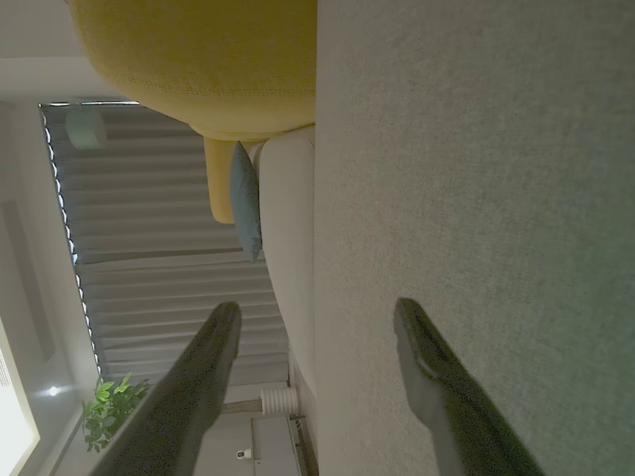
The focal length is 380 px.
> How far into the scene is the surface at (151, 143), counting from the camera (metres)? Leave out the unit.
3.567
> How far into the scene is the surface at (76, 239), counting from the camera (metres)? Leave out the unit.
3.632
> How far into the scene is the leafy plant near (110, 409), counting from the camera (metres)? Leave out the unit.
3.202
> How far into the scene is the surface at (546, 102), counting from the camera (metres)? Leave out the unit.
0.116
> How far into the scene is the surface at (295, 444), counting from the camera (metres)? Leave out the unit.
2.901
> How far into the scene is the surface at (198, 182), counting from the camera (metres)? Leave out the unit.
3.721
